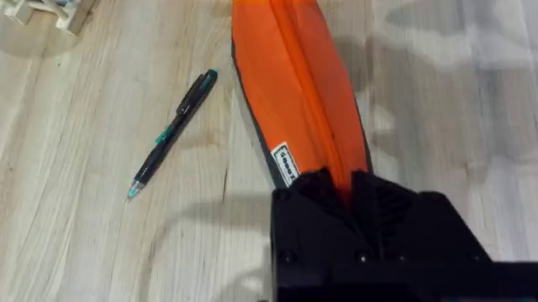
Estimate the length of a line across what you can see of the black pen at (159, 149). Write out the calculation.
Actual span ≈ 14.6 cm
Edges: (127, 197), (213, 70)
Span in pixels = √((213 - 127)² + (197 - 70)²) = 153 px
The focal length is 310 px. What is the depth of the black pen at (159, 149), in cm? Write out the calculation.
Depth = focal length × actual span / span in pixels = 310 × 14.6 / 153 = 29.6 cm
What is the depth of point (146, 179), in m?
0.282
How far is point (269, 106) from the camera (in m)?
0.215
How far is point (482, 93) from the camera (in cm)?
28.1
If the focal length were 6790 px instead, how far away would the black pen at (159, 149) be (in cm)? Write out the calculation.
Depth = focal length × actual span / span in pixels = 6790 × 14.6 / 153 = 647.9 cm
